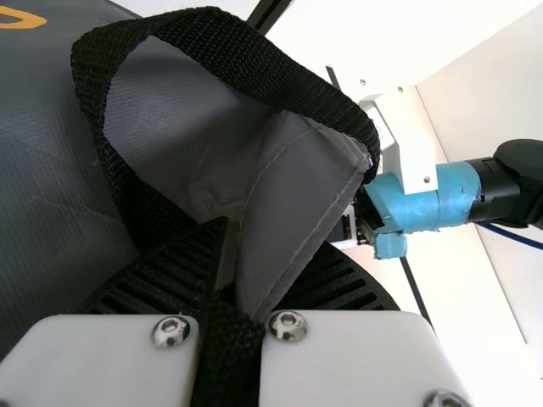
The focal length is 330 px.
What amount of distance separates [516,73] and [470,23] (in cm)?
14.3

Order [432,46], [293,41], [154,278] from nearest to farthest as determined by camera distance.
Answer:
[154,278] → [293,41] → [432,46]

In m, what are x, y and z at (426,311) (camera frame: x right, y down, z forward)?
(0.237, 0.174, 0.503)

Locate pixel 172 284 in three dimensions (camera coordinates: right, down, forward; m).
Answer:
(-0.026, 0.023, 0.088)

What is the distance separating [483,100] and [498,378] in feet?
1.72

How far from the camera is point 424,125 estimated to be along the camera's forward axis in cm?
72.3

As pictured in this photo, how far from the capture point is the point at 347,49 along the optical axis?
21.43 inches

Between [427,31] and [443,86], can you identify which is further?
[443,86]

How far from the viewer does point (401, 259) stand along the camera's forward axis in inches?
20.03

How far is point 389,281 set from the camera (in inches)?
18.70

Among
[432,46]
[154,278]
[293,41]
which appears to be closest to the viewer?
[154,278]

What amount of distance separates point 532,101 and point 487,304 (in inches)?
15.41

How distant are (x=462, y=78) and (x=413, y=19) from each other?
25.9 centimetres

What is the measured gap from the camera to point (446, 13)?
532 millimetres

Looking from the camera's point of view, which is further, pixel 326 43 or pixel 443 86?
pixel 443 86

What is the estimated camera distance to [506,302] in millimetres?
672

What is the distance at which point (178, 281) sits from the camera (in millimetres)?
89

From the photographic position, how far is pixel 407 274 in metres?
0.50

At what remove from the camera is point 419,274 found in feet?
1.72

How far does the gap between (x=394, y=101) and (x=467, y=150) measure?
19.8 cm

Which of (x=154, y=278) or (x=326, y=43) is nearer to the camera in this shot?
(x=154, y=278)

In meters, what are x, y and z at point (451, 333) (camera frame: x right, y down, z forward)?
(0.286, 0.215, 0.520)

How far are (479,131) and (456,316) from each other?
38.7 cm
